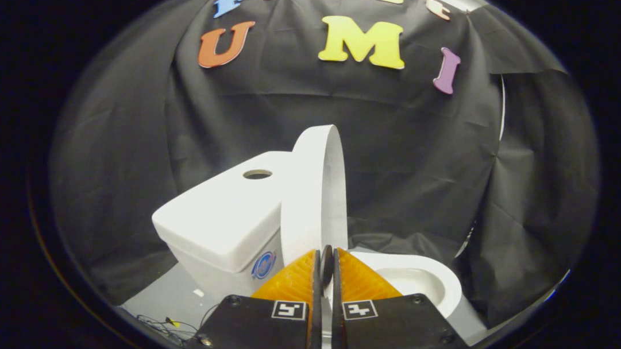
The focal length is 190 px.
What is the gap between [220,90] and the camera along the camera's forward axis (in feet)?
2.721

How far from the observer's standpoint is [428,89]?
0.719 meters

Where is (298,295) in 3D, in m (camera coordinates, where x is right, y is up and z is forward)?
(-0.009, -0.077, 0.082)

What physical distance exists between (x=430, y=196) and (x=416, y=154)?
1.024 feet

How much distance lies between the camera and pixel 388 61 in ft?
2.202

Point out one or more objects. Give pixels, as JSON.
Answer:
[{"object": "tank", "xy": [220, 221]}, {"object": "pale grey floor", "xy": [157, 302]}, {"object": "uncovered bowl", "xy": [415, 279]}]

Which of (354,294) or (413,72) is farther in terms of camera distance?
(413,72)

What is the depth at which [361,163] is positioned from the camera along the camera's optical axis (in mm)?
933

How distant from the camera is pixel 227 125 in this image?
2.978 ft

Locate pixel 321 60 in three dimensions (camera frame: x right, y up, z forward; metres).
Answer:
(0.035, 0.630, 0.726)

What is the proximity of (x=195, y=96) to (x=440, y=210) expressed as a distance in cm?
168.7

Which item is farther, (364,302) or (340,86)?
(340,86)

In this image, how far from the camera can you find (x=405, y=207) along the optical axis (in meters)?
0.990

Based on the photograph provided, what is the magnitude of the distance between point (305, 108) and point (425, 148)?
676 millimetres

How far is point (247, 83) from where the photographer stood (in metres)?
0.808

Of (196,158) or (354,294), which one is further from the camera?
(196,158)

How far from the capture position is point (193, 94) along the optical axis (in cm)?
83.8

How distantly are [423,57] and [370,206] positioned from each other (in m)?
1.040
